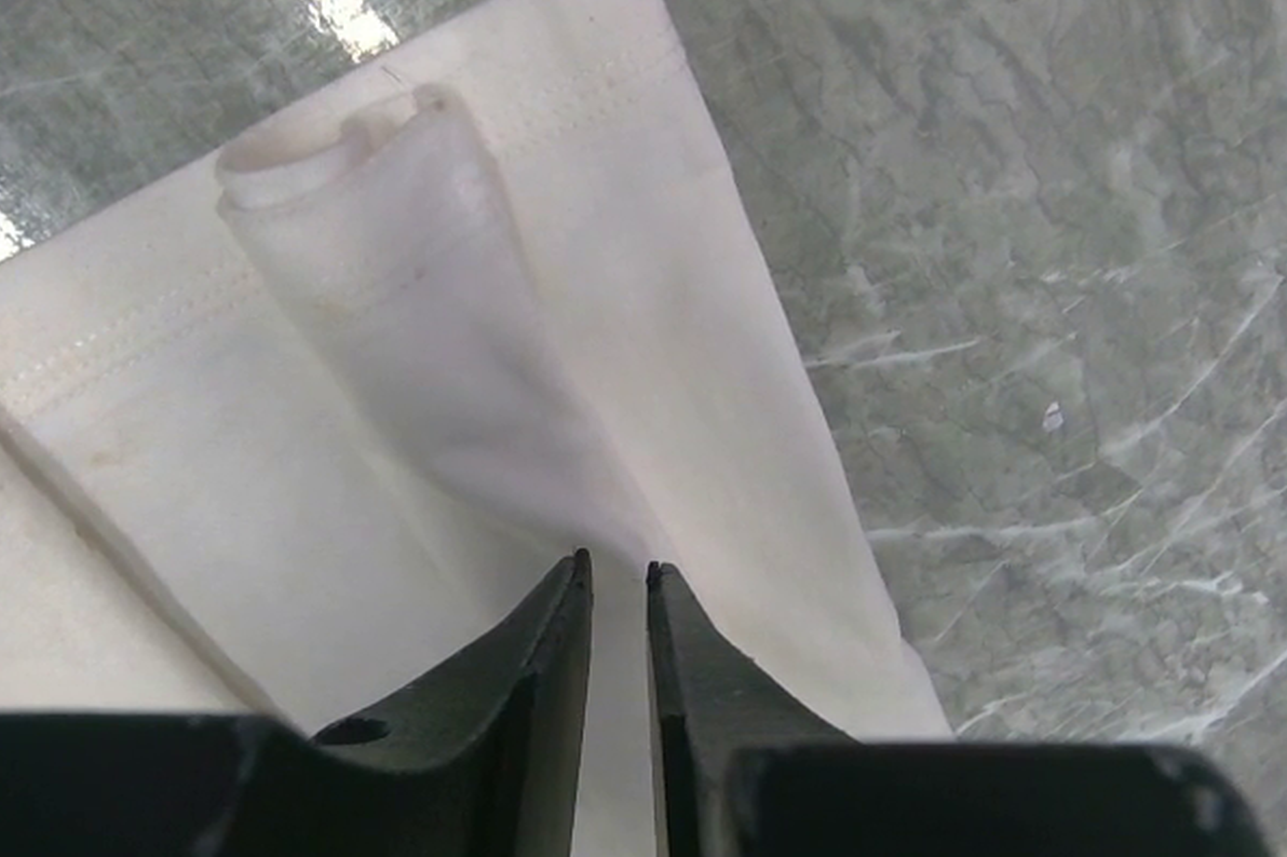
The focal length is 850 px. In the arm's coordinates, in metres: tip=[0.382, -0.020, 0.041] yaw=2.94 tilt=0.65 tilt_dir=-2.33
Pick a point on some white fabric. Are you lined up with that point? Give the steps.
White fabric: pixel (532, 359)
Spot straight below the gripper: (578, 528)
Error right in the image ≈ -0.008 m
Error up in the image ≈ 0.035 m
Image right, in the arm's axes = (cos(yaw), sin(yaw)) = (cos(2.94), sin(2.94)) = (-0.980, 0.200)
Image up, in the arm's axes = (-sin(yaw), cos(yaw)) = (-0.200, -0.980)
Move = error right * image right + error up * image up = -0.008 * (-0.980, 0.200) + 0.035 * (-0.200, -0.980) = (0.001, -0.036) m
Goal = tip + move = (0.382, -0.020) + (0.001, -0.036) = (0.383, -0.056) m
Distance to move = sqrt(0.001^2 + (-0.036)^2) = 0.036 m
Lined up (within 0.02 m)? 0.036 >= 0.02, so no
